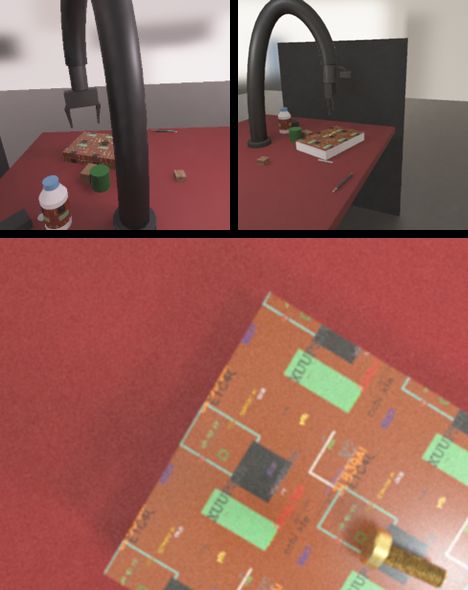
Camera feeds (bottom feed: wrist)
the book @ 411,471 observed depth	21.0 centimetres.
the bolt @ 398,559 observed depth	19.5 centimetres.
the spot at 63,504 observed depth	25.8 centimetres.
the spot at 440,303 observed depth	25.1 centimetres.
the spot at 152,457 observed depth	25.6 centimetres.
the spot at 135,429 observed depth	25.8 centimetres.
